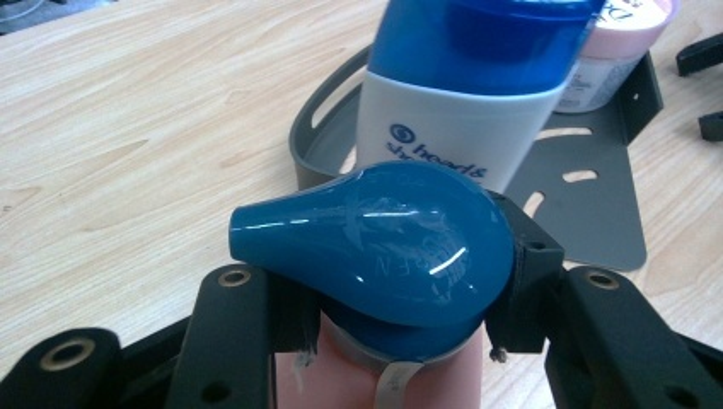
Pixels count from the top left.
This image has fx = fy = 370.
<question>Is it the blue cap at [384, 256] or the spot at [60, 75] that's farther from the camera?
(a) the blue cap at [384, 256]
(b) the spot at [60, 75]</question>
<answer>b</answer>
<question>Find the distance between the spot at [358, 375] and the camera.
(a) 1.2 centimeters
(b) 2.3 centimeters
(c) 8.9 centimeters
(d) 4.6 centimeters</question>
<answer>c</answer>
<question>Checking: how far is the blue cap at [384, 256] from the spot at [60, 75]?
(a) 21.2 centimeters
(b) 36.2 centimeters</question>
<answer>b</answer>
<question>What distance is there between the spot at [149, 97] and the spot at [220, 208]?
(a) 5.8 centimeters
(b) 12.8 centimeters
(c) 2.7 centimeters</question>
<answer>b</answer>
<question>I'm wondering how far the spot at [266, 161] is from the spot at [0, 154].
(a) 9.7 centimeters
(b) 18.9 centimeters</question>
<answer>b</answer>
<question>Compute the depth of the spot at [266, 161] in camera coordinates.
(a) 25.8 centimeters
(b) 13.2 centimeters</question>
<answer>a</answer>
